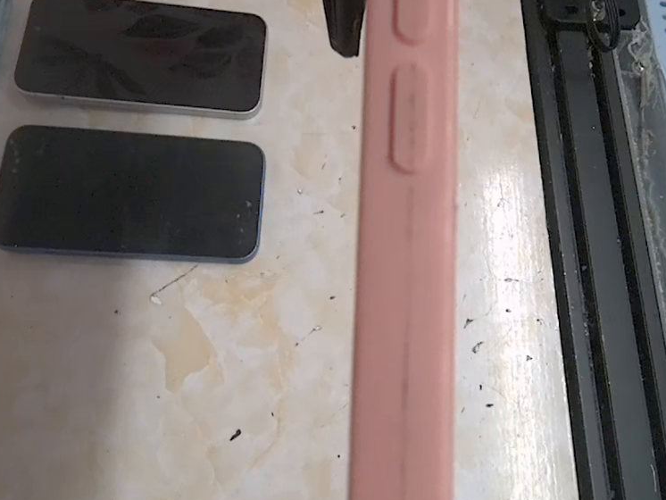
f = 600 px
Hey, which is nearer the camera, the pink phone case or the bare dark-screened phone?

pink phone case

